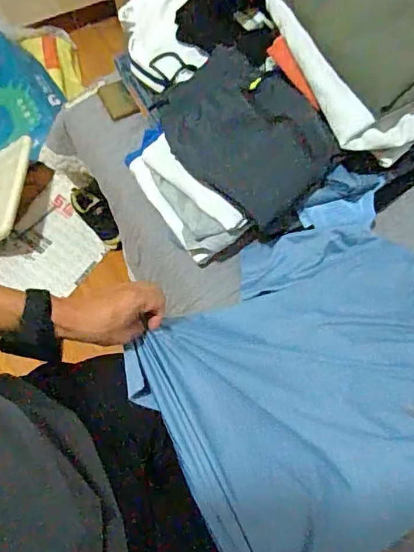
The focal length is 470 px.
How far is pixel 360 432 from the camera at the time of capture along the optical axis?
0.630 metres

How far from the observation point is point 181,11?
84.6cm

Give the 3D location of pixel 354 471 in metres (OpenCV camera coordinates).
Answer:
(0.201, 0.268, 0.595)

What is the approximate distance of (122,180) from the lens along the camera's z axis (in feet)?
3.290

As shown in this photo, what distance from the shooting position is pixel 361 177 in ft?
2.433

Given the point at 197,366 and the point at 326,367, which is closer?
the point at 197,366

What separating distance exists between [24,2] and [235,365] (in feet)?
4.346

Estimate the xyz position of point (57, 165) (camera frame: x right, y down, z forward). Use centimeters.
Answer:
(-32.1, -21.8, 108.7)

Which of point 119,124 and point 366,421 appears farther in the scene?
point 119,124

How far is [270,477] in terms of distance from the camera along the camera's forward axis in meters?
0.569

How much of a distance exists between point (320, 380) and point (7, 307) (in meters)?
0.426

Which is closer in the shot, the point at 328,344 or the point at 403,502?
the point at 403,502

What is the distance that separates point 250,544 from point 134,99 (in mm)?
764

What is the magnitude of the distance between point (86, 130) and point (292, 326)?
0.587m

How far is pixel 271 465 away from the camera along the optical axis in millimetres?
579

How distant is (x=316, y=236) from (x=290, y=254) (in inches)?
1.83

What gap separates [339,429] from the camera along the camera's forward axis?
629 mm

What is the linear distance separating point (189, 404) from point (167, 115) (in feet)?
1.518

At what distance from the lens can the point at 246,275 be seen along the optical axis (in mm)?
753

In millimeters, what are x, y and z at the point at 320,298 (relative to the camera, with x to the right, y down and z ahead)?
(172, 44, 722)

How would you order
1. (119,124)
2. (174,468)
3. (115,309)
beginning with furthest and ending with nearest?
(119,124)
(174,468)
(115,309)

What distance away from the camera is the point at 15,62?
4.632ft

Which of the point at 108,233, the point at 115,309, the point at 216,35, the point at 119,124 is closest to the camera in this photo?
the point at 115,309
